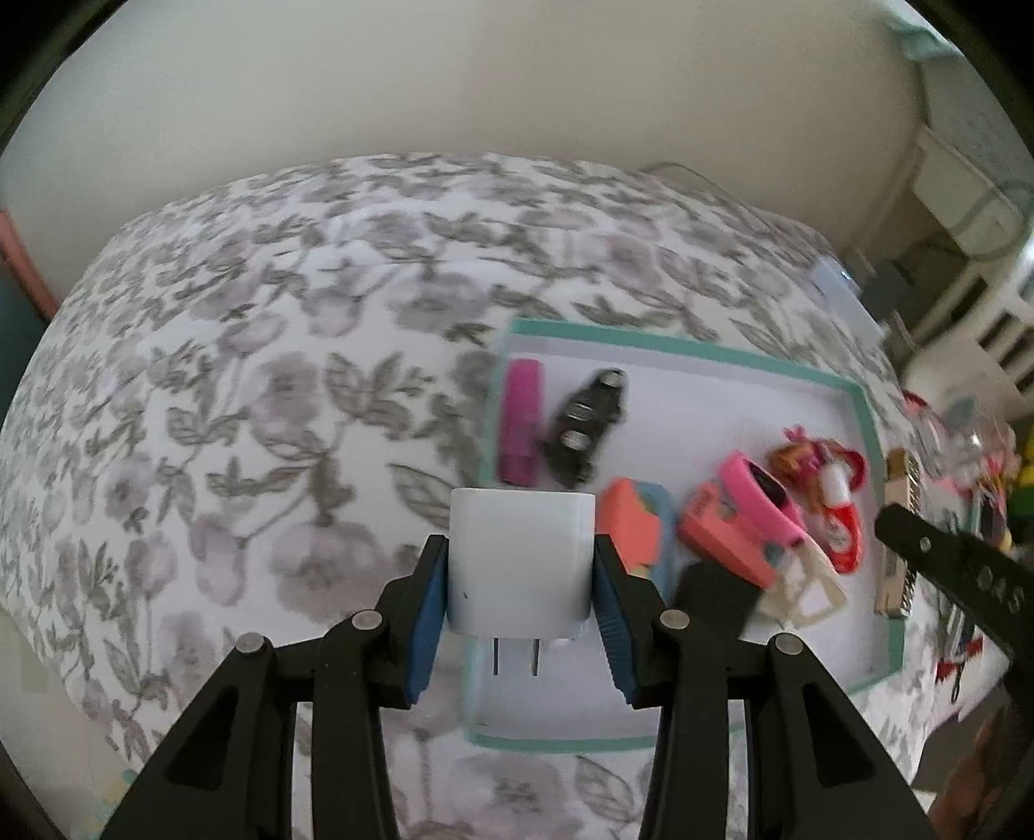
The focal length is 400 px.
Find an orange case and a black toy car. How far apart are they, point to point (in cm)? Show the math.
Orange case: at (631, 523), depth ≈ 19.2 cm
Black toy car: at (586, 426), depth ≈ 20.4 cm
Difference in the image plane ≈ 5.4 cm
Depth difference = 20.4 − 19.2 = 1.2 cm
Distance = √(difference in the image plane² + depth difference²) = √(5.4² + 1.2²) = 5.5 cm
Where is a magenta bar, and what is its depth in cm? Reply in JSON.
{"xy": [520, 419], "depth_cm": 22.9}
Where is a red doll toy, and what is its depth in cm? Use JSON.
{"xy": [833, 498], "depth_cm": 19.0}
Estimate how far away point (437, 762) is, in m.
0.154
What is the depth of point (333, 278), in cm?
29.0
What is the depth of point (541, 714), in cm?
16.9
